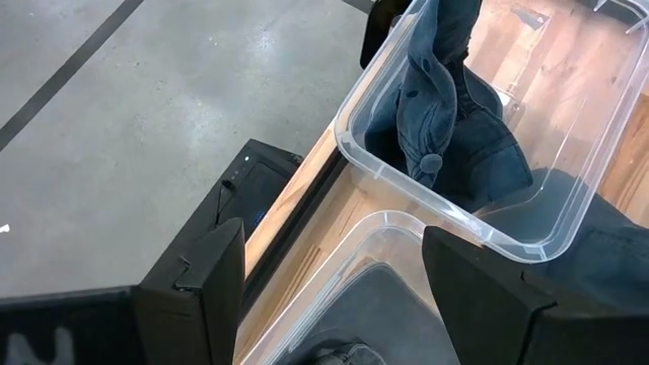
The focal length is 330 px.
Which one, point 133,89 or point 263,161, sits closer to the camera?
point 263,161

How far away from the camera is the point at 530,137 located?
405 millimetres

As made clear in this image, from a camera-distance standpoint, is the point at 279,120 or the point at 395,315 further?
the point at 279,120

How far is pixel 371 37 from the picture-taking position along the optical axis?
468mm

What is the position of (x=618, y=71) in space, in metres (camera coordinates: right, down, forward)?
(0.382, -0.149, 0.426)

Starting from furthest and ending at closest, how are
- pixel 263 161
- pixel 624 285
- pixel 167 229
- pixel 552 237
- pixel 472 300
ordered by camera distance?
pixel 167 229
pixel 263 161
pixel 624 285
pixel 552 237
pixel 472 300

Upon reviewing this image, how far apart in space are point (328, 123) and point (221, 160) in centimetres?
43.7

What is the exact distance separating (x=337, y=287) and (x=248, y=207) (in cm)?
49.2

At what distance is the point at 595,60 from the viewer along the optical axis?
1.413ft

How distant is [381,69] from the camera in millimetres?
264

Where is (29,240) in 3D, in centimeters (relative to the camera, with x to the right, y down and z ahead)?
(-109.8, 20.6, 120.1)

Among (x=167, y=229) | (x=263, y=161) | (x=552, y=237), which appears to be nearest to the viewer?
(x=552, y=237)

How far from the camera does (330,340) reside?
29.8 centimetres

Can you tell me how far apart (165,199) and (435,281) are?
4.267 feet

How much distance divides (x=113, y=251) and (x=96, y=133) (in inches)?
19.12

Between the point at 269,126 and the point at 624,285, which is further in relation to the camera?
the point at 269,126

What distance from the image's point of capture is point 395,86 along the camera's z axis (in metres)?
0.285

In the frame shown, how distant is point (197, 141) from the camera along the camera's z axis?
4.214 feet

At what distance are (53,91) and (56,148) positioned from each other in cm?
25.8

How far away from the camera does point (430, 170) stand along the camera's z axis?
26.2 cm

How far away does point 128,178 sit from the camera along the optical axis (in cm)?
125.2

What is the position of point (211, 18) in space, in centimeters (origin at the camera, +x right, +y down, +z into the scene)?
(-50.4, -72.8, 142.6)

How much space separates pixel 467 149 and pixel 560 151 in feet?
0.651
